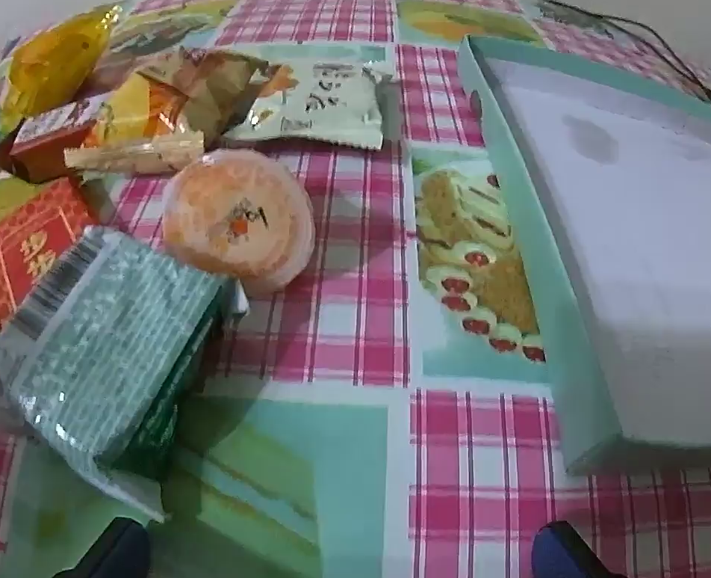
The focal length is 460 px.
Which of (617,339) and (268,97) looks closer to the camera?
(617,339)

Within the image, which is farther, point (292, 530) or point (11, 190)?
point (11, 190)

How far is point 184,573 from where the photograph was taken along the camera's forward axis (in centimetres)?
9.0

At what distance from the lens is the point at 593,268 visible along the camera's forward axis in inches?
6.22

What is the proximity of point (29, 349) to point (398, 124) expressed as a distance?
18.1 centimetres

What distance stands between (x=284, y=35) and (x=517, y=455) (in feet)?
0.97

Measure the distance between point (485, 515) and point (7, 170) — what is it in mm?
249

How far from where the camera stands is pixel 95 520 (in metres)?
0.10

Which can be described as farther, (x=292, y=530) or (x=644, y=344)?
(x=644, y=344)

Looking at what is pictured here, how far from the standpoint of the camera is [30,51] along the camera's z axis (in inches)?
8.28

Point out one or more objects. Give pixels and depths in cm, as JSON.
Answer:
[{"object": "teal-green packet", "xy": [111, 340], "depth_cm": 10.1}, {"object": "empty teal tray", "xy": [701, 235], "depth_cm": 18.0}, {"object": "round orange snack", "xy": [238, 220], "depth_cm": 13.2}]

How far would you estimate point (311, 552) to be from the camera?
97 millimetres

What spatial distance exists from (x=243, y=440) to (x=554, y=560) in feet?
0.28

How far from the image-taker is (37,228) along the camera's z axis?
0.505 ft

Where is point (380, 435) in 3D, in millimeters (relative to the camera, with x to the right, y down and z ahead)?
(7, 39, 118)

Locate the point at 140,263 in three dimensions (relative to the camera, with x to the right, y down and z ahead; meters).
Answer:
(-0.057, -0.009, 0.115)

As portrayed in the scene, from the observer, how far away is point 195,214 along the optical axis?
131 mm

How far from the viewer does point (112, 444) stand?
0.09 meters
